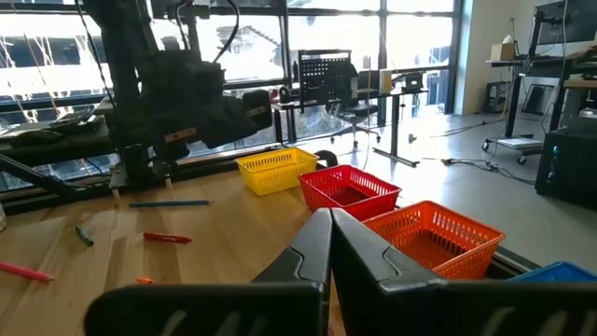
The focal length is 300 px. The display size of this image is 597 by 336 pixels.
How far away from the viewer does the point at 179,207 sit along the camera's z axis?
57.6 cm

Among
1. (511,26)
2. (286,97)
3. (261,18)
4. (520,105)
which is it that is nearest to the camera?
(286,97)

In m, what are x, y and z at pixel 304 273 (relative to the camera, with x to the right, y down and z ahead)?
(0.000, 0.021, 0.061)

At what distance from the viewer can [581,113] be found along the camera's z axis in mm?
2527

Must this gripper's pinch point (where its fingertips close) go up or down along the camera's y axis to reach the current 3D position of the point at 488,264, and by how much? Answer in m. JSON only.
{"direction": "down", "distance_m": 0.089}

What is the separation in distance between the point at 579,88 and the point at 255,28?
123.00 inches

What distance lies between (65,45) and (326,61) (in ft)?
7.963

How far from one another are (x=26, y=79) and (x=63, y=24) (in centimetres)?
61.7

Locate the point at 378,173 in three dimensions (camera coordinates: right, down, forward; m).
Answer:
(0.740, 0.042, 3.039)

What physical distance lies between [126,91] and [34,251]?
1.061 ft

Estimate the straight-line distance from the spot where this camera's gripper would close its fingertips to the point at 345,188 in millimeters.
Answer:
477

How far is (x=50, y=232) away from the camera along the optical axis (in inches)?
19.96

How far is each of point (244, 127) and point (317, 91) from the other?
2127mm

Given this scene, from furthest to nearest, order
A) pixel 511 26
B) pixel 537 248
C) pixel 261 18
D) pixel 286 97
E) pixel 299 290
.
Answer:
1. pixel 511 26
2. pixel 261 18
3. pixel 286 97
4. pixel 537 248
5. pixel 299 290

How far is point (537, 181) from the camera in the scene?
2.415 meters

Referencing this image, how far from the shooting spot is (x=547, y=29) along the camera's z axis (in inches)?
107.28

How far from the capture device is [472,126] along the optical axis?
4.519 meters

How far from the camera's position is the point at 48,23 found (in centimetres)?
269.3

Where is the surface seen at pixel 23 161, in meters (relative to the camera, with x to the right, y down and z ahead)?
(-0.804, -0.020, 0.857)

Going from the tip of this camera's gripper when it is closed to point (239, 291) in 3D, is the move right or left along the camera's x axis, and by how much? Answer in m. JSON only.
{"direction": "left", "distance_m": 0.018}

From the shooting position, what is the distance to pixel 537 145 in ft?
10.064

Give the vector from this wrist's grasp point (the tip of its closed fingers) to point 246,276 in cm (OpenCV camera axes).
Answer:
(-8.3, 11.6, 26.7)

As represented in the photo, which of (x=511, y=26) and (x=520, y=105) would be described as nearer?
(x=520, y=105)

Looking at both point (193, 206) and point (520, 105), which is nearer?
point (193, 206)

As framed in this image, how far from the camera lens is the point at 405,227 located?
40.4 centimetres

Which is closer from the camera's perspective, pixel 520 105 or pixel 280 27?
pixel 280 27

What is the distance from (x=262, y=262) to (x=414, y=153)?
11.193 ft
